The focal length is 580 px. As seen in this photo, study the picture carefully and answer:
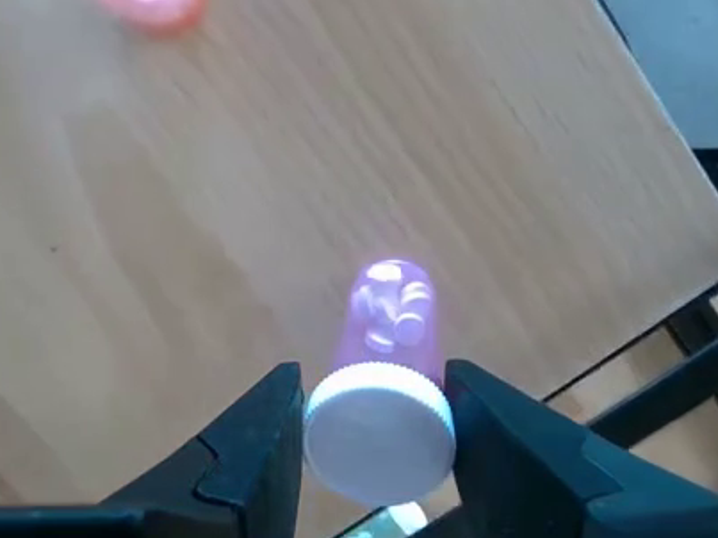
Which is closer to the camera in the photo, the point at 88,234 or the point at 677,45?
the point at 88,234

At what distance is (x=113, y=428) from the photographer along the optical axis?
0.547 ft

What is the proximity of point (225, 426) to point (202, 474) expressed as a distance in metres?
0.013

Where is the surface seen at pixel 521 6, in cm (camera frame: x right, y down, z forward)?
(4.1, -6.6, 14.9)

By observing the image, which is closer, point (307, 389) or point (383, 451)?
point (383, 451)

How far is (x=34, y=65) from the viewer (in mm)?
148

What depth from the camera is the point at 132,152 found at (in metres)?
0.153

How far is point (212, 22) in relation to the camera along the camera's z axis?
14.8 cm

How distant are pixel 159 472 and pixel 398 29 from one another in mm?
125

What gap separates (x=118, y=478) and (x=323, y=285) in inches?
3.40

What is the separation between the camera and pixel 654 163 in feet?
0.516

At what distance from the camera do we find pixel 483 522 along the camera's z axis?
0.087m

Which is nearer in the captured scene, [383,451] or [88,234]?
[383,451]

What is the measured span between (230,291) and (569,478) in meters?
0.114

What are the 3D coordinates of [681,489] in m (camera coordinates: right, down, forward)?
(0.035, 0.024, 0.063)

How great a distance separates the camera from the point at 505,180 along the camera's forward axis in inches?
6.21

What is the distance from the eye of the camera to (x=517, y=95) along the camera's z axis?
0.154 metres

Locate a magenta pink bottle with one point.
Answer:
(391, 312)
